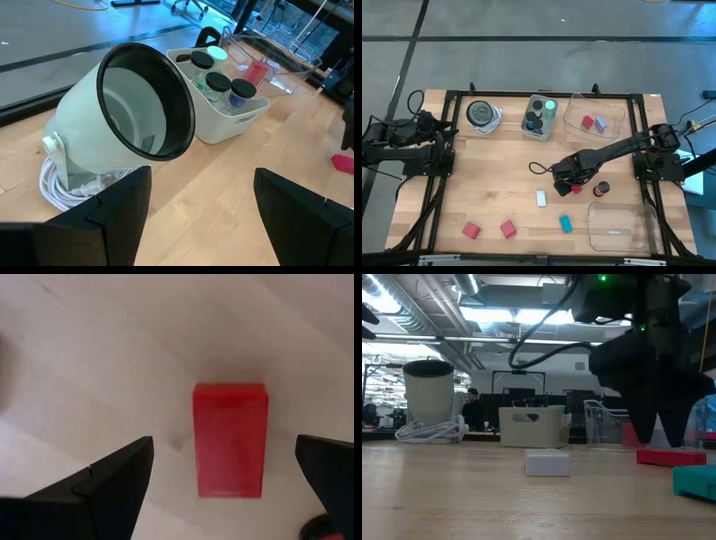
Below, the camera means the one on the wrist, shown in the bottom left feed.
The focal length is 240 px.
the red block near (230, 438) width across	34 mm.
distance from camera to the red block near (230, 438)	116 mm.
